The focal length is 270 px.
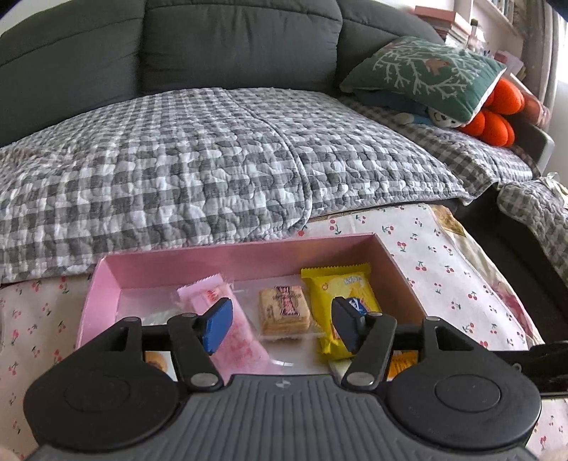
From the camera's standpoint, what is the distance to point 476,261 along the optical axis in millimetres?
283

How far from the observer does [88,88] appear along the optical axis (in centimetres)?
44.6

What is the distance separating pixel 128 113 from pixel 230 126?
26.4 centimetres

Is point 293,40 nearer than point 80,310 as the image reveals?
No

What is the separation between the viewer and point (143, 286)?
210 millimetres

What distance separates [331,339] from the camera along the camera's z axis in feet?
0.577

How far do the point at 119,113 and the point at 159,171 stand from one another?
33.1 centimetres

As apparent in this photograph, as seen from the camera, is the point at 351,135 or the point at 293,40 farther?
the point at 293,40

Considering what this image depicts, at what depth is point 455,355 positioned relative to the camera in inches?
2.44

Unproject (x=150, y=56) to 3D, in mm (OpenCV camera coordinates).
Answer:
(-333, -468, 487)

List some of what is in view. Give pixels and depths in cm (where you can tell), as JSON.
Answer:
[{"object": "yellow pack", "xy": [328, 286], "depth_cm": 21.3}, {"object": "pink box", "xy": [106, 279], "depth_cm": 18.3}, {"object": "checked quilt", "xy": [212, 159], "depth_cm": 26.4}, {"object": "pink wafer pack", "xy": [231, 329]}, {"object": "biscuit pack", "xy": [284, 313], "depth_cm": 18.3}]

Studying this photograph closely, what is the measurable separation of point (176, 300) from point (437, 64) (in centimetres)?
70.5

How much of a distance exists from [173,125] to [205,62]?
0.321 m

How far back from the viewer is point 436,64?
44.6cm

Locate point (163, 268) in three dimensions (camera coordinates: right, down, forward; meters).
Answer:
(-0.098, 0.022, 0.203)

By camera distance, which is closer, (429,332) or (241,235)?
(429,332)

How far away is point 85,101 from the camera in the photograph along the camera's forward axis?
455 mm

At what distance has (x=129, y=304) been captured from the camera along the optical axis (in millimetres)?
199
